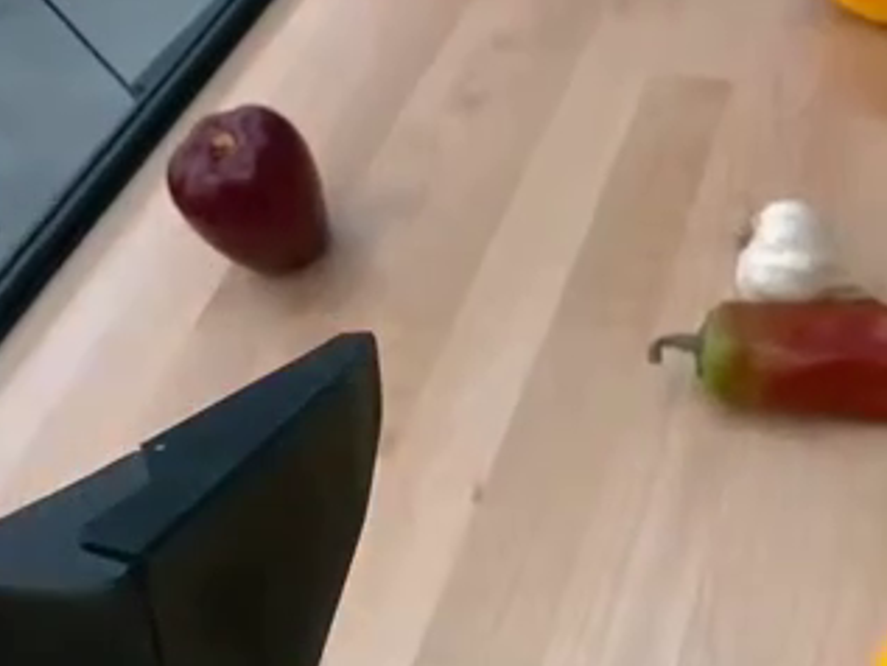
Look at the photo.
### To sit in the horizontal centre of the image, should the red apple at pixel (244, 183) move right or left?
right

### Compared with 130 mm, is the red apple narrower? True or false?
true

